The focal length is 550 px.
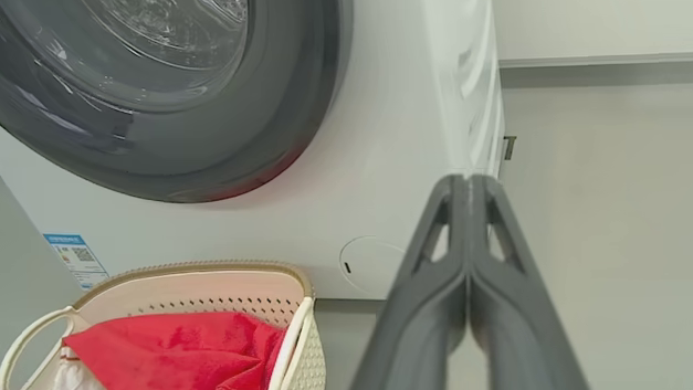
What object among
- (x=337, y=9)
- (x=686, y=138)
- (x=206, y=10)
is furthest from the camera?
(x=686, y=138)

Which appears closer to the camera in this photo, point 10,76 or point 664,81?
point 10,76

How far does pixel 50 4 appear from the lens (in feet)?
2.086

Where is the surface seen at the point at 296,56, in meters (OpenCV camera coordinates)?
(-0.043, -0.123, 0.491)

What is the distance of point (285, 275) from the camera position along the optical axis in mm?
634

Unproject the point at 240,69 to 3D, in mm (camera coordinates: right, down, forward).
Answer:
(-101, -123, 546)

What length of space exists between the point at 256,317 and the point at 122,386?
154 millimetres

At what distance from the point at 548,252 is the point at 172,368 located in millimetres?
507

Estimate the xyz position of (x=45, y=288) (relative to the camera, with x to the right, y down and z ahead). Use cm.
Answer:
(-49.4, 15.6, 99.3)

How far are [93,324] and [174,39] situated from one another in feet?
1.131

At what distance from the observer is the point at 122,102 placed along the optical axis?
64.7 centimetres

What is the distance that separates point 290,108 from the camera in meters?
0.520

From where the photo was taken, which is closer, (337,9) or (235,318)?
(337,9)

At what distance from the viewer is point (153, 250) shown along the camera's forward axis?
2.555 ft

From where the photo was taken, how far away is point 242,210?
0.681 m

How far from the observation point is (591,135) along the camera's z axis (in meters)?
0.985

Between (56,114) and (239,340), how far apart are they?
317 millimetres

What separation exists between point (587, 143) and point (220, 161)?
0.695 m

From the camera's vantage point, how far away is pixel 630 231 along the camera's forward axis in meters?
0.750

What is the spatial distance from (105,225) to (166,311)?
6.00 inches

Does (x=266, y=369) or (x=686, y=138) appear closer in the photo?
(x=266, y=369)

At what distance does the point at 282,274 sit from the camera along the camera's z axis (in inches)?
24.99

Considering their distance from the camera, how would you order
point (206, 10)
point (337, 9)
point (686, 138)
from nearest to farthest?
point (337, 9), point (206, 10), point (686, 138)
